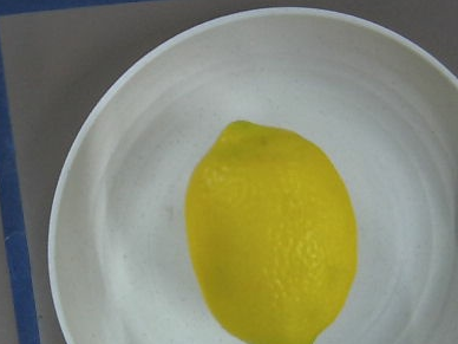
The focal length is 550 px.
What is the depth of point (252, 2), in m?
0.246
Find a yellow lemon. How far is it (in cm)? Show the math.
Position in the image: (270, 224)
Edge pixels: (188, 239), (355, 239)
Size in pixels = 355 − 188 = 167 px
Real size ≈ 6.2 cm
Distance = focal length × real size / size in pixels = 550 × 6.2 / 167 = 20.4 cm
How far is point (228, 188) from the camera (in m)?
0.197
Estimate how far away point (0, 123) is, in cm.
24.6
